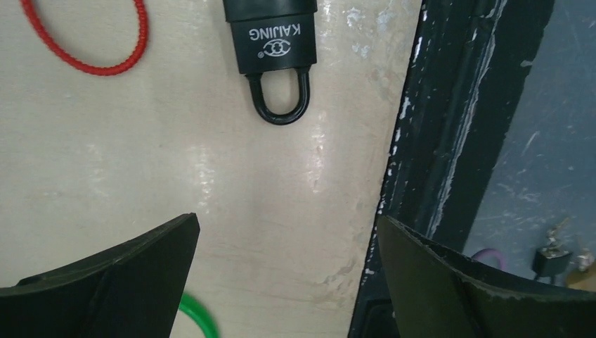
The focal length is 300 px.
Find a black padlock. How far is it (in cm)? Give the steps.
Pixel: (272, 24)
Edge pixels: (237, 62), (315, 62)
Size in pixels = 315 - 237 = 78 px
Physical size ≈ 5.0 cm
Depth = focal length * physical size / size in pixels = 300 * 5.0 / 78 = 19.2 cm
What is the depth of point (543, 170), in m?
0.31
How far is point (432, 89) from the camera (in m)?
0.25
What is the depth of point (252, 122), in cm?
22.7
